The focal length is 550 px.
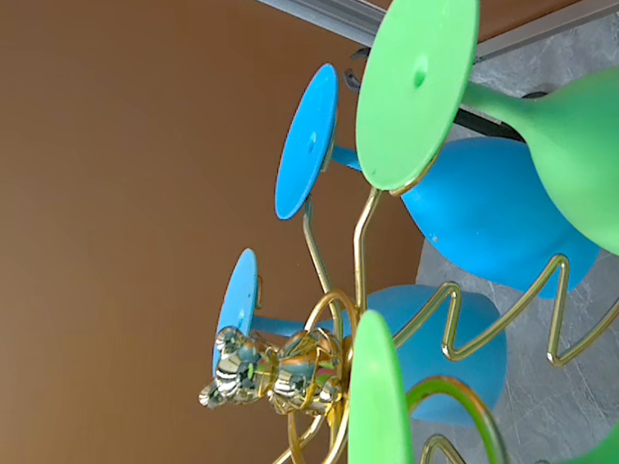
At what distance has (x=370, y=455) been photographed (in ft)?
0.37

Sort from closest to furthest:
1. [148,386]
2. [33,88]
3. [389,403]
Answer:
1. [389,403]
2. [33,88]
3. [148,386]

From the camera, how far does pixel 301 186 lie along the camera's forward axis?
26.8 centimetres

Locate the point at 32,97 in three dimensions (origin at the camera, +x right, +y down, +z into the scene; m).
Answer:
(-0.309, -0.148, 0.704)

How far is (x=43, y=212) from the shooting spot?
71.6 cm

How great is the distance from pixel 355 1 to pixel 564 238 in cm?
58.2

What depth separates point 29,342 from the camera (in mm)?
723

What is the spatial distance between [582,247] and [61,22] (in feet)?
2.14

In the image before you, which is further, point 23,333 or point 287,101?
point 287,101

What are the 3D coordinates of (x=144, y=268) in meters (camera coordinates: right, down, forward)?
(-0.196, 0.039, 0.749)

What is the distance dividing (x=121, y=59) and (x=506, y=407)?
1.927 ft

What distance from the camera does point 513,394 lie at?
53.5cm

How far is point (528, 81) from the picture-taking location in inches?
23.79

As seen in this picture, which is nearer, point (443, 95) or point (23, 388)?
point (443, 95)

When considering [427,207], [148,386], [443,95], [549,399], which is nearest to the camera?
[443,95]

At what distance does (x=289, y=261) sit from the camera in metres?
0.80

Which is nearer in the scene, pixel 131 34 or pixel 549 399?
pixel 549 399

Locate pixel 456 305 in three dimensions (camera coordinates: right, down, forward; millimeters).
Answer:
(67, 31, 246)

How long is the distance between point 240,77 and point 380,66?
1.935 feet

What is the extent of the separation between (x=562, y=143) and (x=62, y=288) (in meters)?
0.66

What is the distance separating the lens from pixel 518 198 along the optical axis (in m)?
0.27

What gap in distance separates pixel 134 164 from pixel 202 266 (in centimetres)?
14.5

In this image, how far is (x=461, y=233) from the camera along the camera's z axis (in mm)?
282
